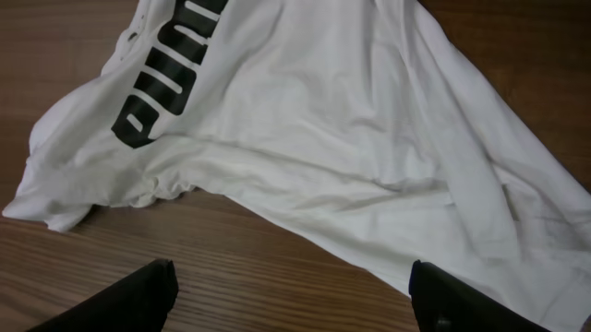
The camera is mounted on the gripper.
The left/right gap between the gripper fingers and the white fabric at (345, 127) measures 53 mm to the right.
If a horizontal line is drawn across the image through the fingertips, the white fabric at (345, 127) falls above it.
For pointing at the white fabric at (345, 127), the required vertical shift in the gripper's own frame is down.
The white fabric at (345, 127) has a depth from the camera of 311 mm.
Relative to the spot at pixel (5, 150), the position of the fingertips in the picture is lower.
